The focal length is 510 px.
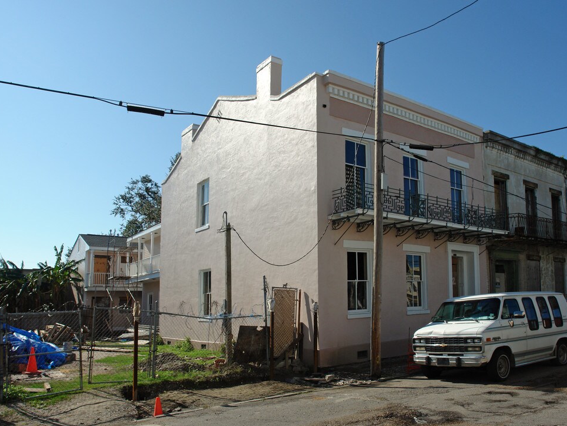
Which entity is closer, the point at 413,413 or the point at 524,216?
the point at 413,413

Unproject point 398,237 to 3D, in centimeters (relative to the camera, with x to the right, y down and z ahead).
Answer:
(346, 74, 1532)

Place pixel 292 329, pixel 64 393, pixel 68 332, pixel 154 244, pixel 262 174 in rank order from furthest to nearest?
1. pixel 154 244
2. pixel 68 332
3. pixel 262 174
4. pixel 292 329
5. pixel 64 393

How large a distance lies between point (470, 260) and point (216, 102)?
10.9 meters

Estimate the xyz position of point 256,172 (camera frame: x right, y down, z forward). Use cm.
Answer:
(-86, -130, 1629)

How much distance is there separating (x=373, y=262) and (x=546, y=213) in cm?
1324

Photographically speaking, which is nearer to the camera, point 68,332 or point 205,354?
point 205,354

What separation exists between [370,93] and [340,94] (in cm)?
114

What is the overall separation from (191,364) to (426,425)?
665 cm

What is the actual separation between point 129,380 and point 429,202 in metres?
10.3

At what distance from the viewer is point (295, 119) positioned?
1484 centimetres

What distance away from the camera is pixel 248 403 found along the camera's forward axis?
9.58m

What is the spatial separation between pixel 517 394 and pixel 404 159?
865cm

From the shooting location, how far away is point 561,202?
77.9 ft

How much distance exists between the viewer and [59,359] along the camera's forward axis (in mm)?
13832

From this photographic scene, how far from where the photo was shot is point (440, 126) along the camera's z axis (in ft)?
57.6

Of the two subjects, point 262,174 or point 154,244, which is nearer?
point 262,174

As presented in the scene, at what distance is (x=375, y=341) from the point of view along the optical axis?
11548 mm

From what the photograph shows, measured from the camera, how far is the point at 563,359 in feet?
40.9

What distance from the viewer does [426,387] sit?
33.9ft

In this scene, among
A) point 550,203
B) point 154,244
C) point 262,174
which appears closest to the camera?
point 262,174

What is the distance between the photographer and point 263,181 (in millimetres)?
15903

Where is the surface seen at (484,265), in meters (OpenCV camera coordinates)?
(7.24, 1.91, 18.32)
